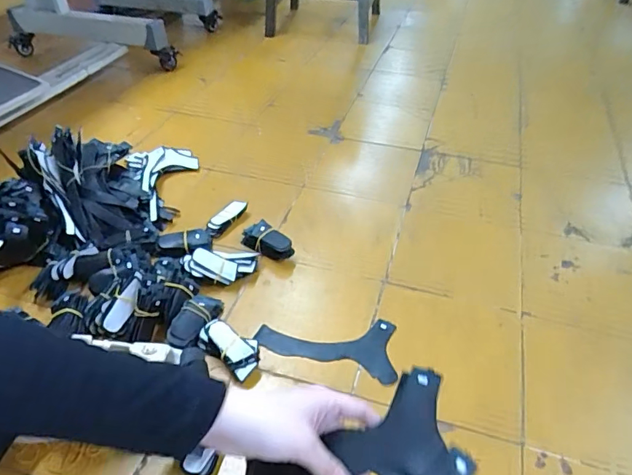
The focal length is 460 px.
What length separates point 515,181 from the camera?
2.867 feet

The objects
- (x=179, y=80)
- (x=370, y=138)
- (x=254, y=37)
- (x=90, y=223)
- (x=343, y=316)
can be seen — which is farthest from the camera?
(x=254, y=37)

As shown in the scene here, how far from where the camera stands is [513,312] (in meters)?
0.657

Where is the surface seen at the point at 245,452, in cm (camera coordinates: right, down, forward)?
(-5.4, 16.5, 35.7)

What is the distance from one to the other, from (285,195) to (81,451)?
1.683 ft

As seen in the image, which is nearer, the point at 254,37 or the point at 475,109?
the point at 475,109

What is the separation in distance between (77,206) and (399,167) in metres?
0.583

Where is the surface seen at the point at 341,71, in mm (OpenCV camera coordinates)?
(70, -452, 1267)

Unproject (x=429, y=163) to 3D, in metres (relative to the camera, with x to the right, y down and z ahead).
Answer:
(0.225, -0.147, 0.922)

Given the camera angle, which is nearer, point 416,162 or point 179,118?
point 416,162

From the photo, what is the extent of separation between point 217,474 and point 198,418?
208 mm

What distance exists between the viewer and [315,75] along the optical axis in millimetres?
1241

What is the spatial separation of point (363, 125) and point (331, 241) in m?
0.386

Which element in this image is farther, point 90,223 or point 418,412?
point 90,223

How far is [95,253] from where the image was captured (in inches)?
28.05

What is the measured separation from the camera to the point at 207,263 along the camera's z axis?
69.3 centimetres

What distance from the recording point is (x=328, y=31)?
1573 millimetres

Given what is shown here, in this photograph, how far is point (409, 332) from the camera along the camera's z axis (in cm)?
63.5

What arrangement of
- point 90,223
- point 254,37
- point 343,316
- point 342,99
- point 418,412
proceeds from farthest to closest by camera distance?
point 254,37, point 342,99, point 90,223, point 343,316, point 418,412

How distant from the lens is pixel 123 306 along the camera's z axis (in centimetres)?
61.6

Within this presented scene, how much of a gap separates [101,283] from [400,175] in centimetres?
55.8

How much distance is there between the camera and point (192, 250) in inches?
28.21

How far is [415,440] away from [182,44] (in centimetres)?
142.0
